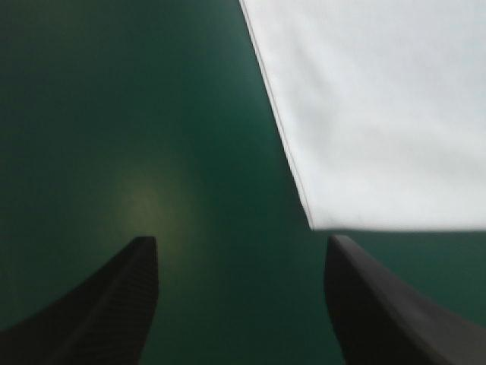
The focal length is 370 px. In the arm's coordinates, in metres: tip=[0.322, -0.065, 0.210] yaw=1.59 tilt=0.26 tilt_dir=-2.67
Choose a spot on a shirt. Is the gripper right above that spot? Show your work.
Shirt: at (380, 113)
Spot straight below the gripper: (264, 185)
Error right in the picture ≈ 0.072 m
Error up in the picture ≈ 0.045 m
Picture right, in the arm's axes = (cos(yaw), sin(yaw)) = (cos(1.59), sin(1.59)) = (-0.019, 1.000)
Picture up, in the arm's axes = (-sin(yaw), cos(yaw)) = (-1.000, -0.019)
Move = error right × picture right + error up × picture up = 0.072 × (-0.019, 1.000) + 0.045 × (-1.000, -0.019) = (-0.046, 0.071) m
Goal = tip + move = (0.322, -0.065) + (-0.046, 0.071) = (0.276, 0.006) m
Distance to move = √((-0.046)² + 0.071²) = 0.085 m
Lined up (within 0.02 m)? 0.085 ≥ 0.02, so no
